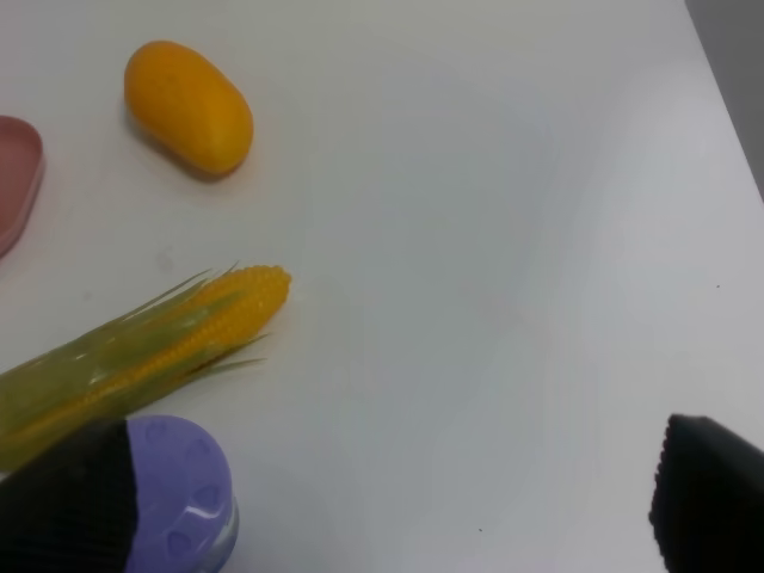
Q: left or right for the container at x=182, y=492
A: left
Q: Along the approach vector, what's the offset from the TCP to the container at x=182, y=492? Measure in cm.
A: around 14.3 centimeters
